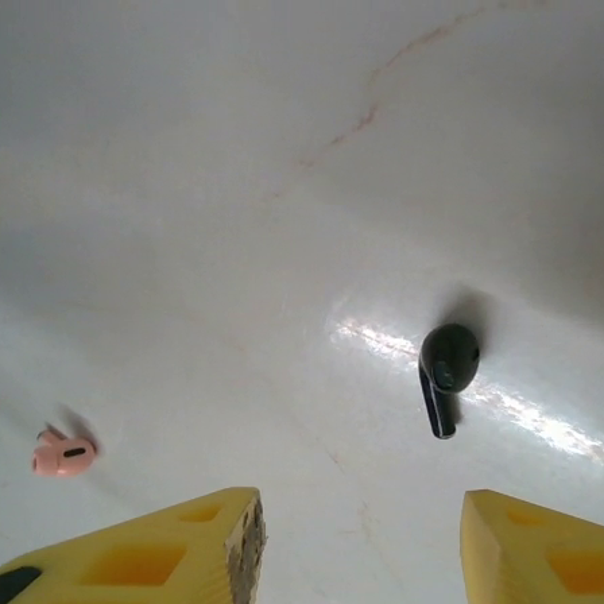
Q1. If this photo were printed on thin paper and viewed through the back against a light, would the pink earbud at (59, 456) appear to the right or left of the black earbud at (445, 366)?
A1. right

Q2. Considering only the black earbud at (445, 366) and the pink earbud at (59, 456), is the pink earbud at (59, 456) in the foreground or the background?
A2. the background

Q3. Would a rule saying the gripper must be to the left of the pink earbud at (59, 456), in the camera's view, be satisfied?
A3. no

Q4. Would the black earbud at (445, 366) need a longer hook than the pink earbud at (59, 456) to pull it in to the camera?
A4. no

